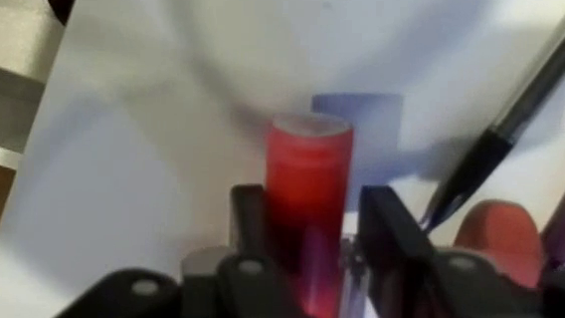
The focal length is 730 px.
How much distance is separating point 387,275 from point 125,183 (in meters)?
0.07

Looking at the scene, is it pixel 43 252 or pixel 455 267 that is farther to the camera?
pixel 43 252

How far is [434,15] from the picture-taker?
18.8 centimetres

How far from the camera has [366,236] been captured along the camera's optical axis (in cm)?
17.5

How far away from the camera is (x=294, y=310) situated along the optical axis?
113 millimetres

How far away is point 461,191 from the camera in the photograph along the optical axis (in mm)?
202

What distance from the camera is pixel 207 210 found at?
195 mm

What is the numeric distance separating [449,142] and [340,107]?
0.104 ft

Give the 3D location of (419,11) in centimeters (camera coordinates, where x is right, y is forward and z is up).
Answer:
(3.3, 18.7, 3.7)

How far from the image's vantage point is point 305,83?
18.8 cm

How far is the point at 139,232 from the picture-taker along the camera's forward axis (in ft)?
0.63

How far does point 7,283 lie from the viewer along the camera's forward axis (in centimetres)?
18.9

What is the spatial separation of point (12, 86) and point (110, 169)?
416 millimetres

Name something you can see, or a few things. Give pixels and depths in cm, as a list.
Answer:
- red eraser (501,237): 20.2 cm
- red-pink marker (308,157): 15.7 cm

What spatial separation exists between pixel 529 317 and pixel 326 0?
0.10 metres

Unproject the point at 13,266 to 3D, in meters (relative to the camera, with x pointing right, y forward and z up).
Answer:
(-0.072, 0.188, -0.029)

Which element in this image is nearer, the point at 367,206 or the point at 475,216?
the point at 367,206

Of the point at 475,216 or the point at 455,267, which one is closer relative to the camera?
the point at 455,267
